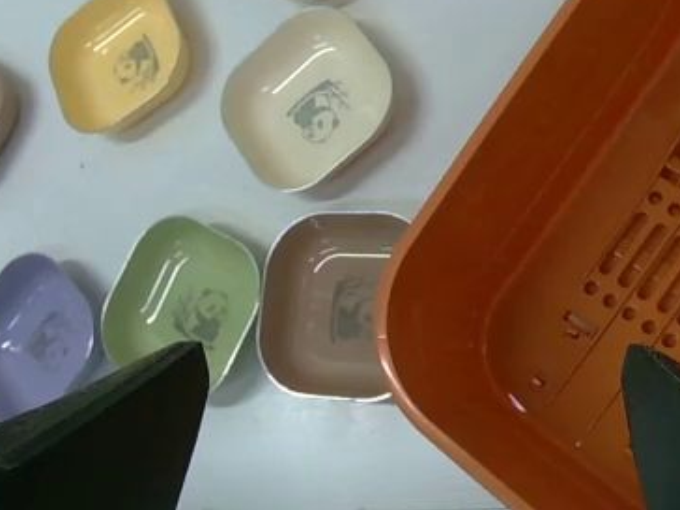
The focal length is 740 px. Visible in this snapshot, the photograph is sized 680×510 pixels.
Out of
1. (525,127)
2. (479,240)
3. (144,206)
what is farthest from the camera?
(144,206)

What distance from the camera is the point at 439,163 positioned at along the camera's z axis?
1.922ft

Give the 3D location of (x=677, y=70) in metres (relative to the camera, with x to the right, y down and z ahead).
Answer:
(0.241, -0.133, 0.499)

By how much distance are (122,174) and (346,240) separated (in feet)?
0.845

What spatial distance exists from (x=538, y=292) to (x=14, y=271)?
0.506m

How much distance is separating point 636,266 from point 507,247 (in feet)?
0.308

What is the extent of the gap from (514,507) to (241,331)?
1.103ft

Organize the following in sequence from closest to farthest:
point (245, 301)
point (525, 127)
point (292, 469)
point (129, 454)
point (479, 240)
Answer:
point (129, 454) < point (525, 127) < point (479, 240) < point (292, 469) < point (245, 301)

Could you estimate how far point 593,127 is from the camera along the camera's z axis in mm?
480

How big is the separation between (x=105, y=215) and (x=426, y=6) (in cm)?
36.0

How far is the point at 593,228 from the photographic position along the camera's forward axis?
0.507 m

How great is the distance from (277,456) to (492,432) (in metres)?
0.227

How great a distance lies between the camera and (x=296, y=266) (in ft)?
2.004

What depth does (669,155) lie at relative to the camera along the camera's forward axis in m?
0.490

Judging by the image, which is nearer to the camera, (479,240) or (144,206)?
(479,240)

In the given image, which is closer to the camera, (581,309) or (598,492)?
(598,492)

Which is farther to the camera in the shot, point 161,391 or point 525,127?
point 525,127

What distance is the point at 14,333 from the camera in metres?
0.756

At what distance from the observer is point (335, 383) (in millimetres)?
583

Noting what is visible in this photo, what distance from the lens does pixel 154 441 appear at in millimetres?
130

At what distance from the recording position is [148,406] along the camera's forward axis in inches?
4.99

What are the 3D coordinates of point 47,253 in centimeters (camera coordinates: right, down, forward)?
(-28.2, -0.1, 75.7)

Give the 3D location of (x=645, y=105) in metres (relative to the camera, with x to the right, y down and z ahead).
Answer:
(0.219, -0.108, 0.503)
